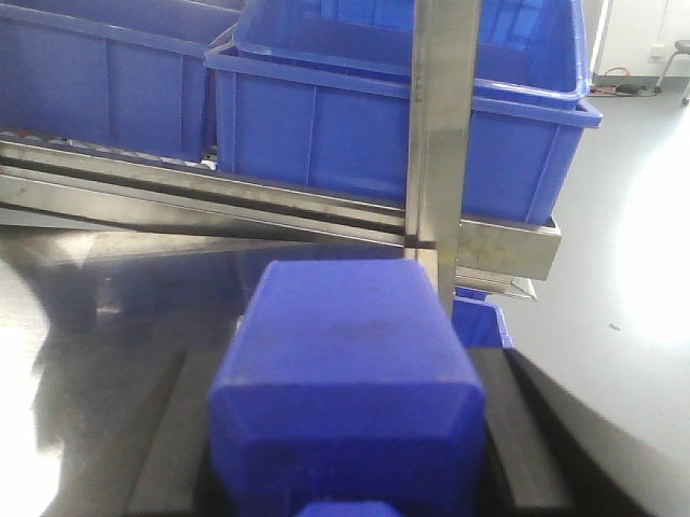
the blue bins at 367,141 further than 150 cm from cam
No.
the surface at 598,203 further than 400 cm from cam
No.
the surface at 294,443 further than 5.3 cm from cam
Yes.
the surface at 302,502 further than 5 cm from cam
Yes.
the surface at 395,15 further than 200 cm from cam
No.
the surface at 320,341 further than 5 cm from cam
Yes.
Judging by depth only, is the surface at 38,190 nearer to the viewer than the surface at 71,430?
No.
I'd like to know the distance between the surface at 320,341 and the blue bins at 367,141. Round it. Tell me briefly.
Close to 60 cm.
